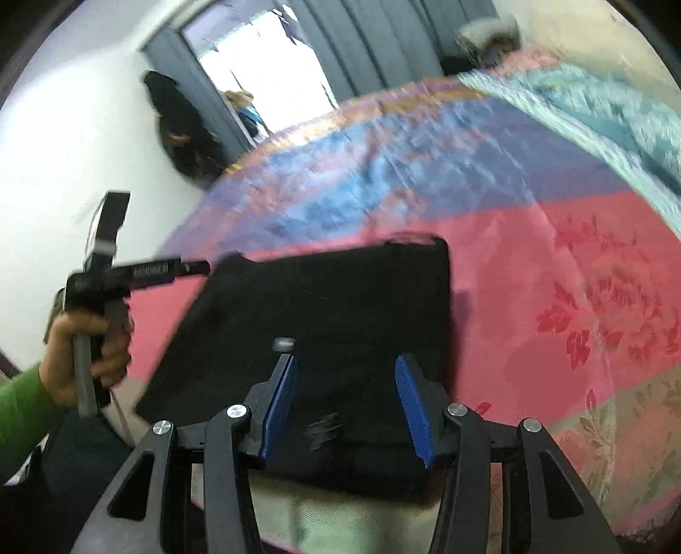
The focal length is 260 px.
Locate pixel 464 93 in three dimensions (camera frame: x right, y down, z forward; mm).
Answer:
(485, -791, 736)

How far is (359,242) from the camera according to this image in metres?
0.31

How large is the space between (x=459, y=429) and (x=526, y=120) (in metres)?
0.70

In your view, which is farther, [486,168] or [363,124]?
[363,124]

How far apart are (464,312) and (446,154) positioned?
0.36m

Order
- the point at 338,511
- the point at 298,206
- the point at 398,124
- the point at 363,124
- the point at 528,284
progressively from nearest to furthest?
the point at 338,511, the point at 528,284, the point at 298,206, the point at 398,124, the point at 363,124

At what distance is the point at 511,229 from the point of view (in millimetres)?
228

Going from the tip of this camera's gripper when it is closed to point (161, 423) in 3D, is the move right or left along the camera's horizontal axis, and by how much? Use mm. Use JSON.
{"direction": "left", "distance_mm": 59}

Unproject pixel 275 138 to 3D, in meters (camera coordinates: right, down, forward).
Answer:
(-0.385, -0.868, 1.259)

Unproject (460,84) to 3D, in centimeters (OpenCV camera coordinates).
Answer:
(59.2, -105.1, 90.9)

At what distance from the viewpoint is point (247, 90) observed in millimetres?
2564

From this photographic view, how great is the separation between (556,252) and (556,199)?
0.11 metres

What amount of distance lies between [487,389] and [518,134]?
0.53m

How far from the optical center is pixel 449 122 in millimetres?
528

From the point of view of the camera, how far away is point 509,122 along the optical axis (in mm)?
425

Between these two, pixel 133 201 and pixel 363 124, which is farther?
pixel 133 201

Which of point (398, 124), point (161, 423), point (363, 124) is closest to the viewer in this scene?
point (161, 423)

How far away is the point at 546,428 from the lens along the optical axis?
0.353ft

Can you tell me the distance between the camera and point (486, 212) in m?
0.26

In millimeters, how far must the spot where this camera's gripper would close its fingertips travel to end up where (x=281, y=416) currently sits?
53

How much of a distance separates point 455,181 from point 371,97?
1.30 m

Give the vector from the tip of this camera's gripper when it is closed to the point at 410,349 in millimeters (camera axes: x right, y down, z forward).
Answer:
(42, 0, 32)

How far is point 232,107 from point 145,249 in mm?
1884

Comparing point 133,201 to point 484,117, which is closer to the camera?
point 484,117

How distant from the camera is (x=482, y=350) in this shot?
163 millimetres

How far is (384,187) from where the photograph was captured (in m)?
0.39

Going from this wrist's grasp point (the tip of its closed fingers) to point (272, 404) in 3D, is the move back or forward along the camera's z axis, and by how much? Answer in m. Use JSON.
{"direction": "back", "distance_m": 0.050}
